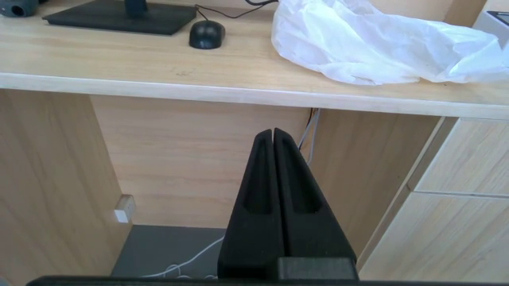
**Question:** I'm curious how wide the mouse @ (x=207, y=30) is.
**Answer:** 5.2 centimeters

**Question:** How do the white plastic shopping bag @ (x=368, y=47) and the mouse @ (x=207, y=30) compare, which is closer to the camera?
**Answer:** the white plastic shopping bag

